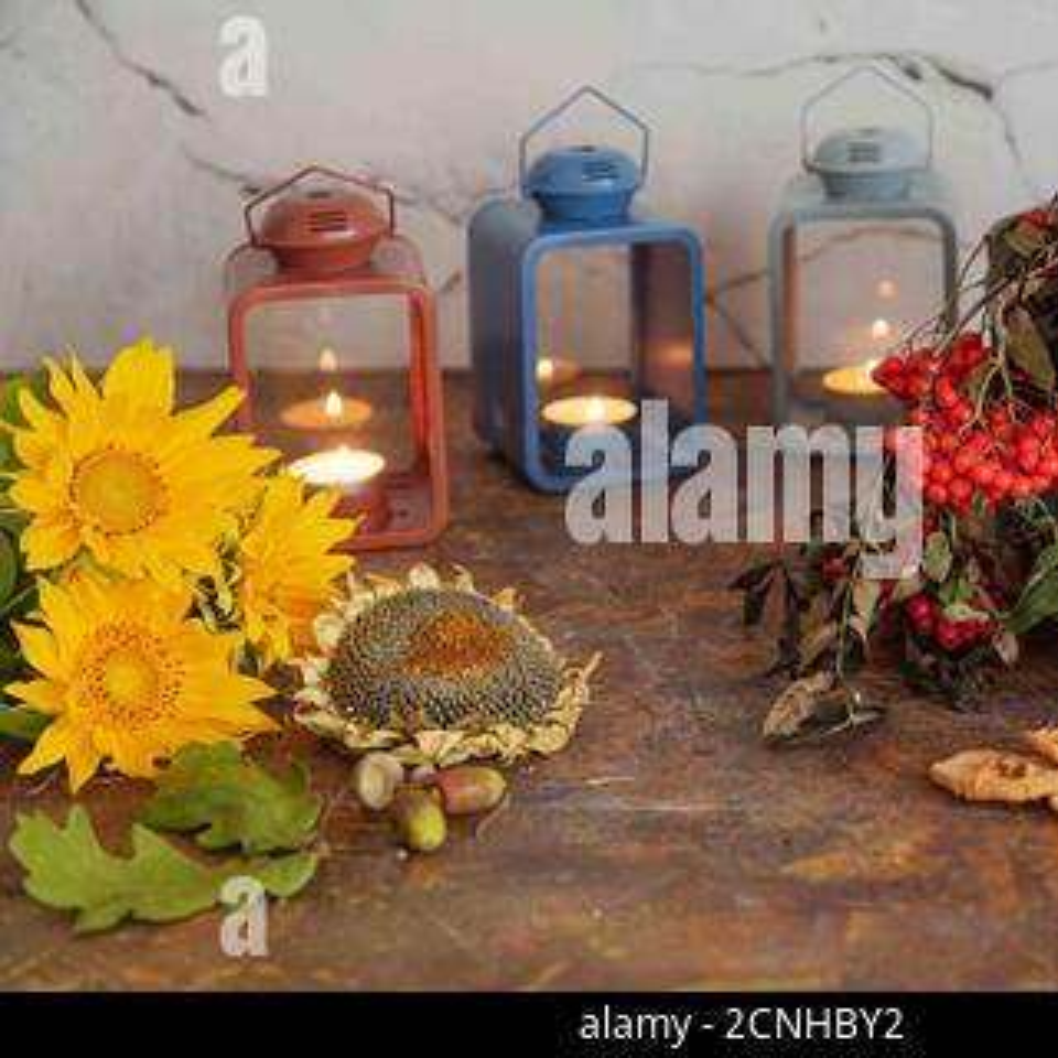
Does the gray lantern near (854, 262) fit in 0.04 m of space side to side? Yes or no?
no
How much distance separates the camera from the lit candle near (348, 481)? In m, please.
about 1.27 m
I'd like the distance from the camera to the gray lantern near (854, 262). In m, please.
about 1.45 m
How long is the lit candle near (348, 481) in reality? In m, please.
about 0.04 m
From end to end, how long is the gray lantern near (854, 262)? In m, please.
about 0.15 m
